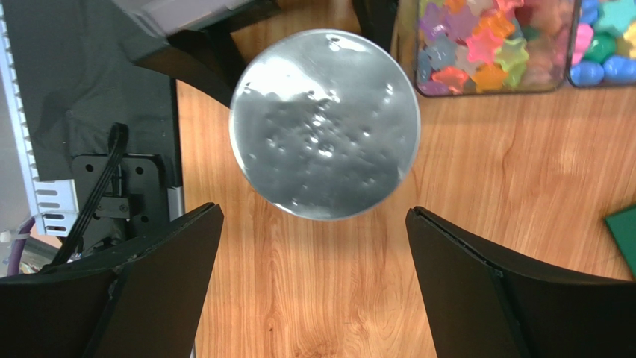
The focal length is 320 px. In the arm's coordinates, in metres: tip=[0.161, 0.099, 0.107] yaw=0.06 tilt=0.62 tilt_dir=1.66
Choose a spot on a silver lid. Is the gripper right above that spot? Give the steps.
Silver lid: pixel (325, 115)
Spot straight below the gripper: (312, 213)
Gap right in the image: about 0.006 m
Gap up in the image: about 0.046 m
Image right, in the arm's axes = (cos(yaw), sin(yaw)) = (cos(0.06), sin(0.06)) = (0.998, 0.060)
Image up, in the arm's axes = (-sin(yaw), cos(yaw)) = (-0.060, 0.998)
Move = gap right * image right + gap up * image up = 0.006 * (0.998, 0.060) + 0.046 * (-0.060, 0.998) = (0.003, 0.046) m
Goal = tip + move = (0.161, 0.099) + (0.003, 0.046) = (0.164, 0.145) m
Length of the move = sqrt(0.003^2 + 0.046^2) = 0.046 m
Lined up (within 0.02 m)? 0.046 >= 0.02, so no
